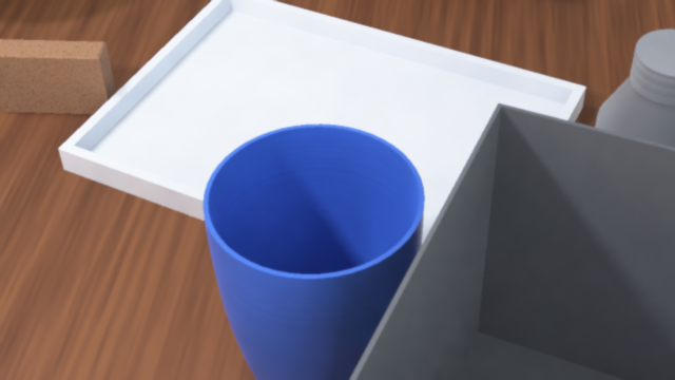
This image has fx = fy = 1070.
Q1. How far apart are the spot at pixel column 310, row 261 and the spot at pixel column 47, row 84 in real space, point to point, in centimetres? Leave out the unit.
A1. 18.7

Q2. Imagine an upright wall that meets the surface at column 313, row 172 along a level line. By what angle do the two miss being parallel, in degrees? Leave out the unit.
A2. 2

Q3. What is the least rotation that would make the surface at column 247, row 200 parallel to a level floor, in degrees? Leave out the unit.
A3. 87

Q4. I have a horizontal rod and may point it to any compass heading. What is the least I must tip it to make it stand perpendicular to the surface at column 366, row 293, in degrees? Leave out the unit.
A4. 1

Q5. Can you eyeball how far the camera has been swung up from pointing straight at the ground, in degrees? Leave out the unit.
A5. 46

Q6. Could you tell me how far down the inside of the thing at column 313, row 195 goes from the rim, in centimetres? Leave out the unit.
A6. 9.0

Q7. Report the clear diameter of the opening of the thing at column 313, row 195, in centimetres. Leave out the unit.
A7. 7.5

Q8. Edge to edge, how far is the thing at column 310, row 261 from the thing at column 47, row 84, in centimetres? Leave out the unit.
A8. 15.6

